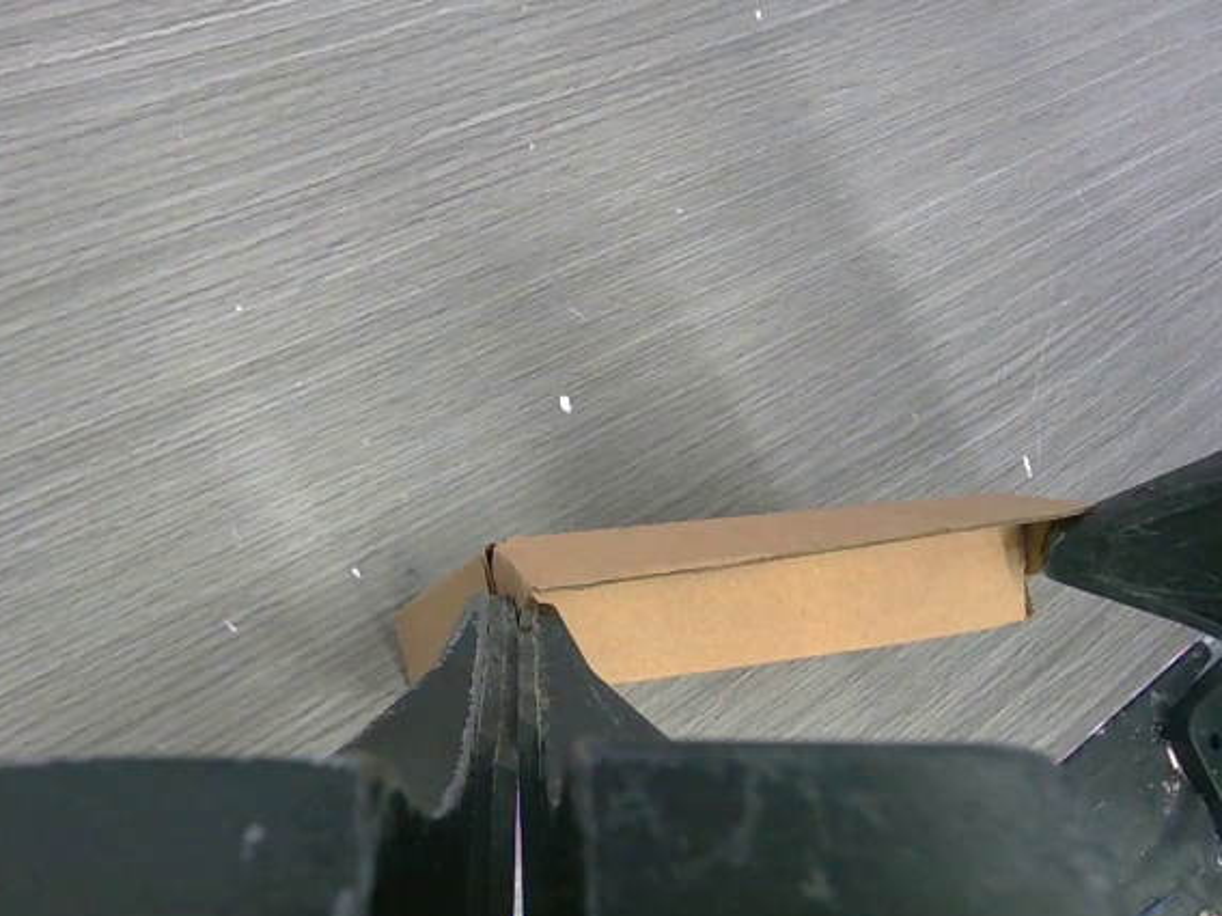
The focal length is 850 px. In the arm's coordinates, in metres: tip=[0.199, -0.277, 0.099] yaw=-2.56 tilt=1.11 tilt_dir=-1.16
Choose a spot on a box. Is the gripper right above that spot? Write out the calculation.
Box: pixel (688, 598)
Spot straight below the gripper: (414, 651)
Gap right in the picture ≈ 0.032 m
Gap up in the picture ≈ 0.005 m
Picture right, in the arm's axes = (cos(yaw), sin(yaw)) = (cos(-2.56), sin(-2.56)) = (-0.836, -0.549)
Picture up, in the arm's axes = (-sin(yaw), cos(yaw)) = (0.549, -0.836)
Move = gap right × picture right + gap up × picture up = 0.032 × (-0.836, -0.549) + 0.005 × (0.549, -0.836) = (-0.024, -0.022) m
Goal = tip + move = (0.199, -0.277) + (-0.024, -0.022) = (0.175, -0.299) m
Length of the move = √((-0.024)² + (-0.022)²) = 0.033 m
Lined up (within 0.02 m)? 0.033 ≥ 0.02, so no
